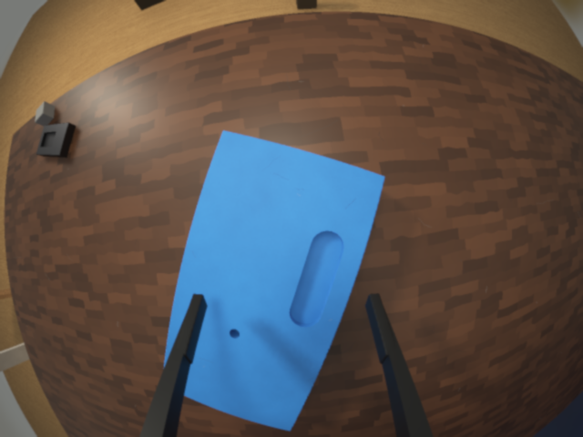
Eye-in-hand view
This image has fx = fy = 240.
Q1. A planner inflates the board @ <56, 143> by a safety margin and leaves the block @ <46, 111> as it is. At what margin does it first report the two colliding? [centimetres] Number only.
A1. 1.1

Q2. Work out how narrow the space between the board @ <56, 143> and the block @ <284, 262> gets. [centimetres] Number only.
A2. 19.2

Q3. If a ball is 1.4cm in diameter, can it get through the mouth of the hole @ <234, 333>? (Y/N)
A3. N

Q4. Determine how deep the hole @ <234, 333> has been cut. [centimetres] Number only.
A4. 0.9

